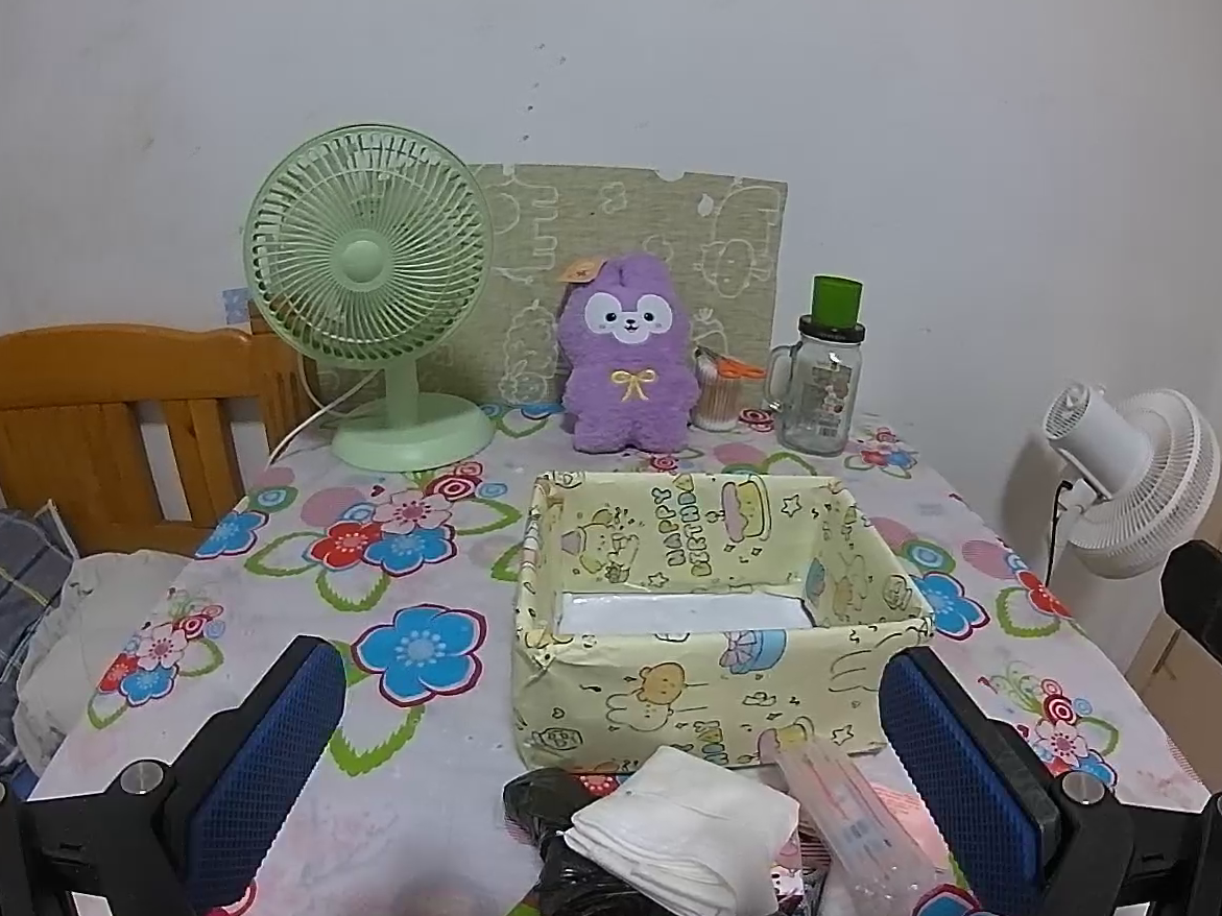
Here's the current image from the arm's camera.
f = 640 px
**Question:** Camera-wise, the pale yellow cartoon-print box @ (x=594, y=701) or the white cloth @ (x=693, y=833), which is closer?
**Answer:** the white cloth

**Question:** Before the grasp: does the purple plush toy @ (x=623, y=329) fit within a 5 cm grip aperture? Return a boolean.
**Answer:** false

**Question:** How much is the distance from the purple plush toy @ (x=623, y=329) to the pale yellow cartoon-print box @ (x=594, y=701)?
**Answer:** ~44.9 cm

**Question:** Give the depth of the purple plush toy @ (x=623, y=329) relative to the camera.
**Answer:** ~64.4 cm

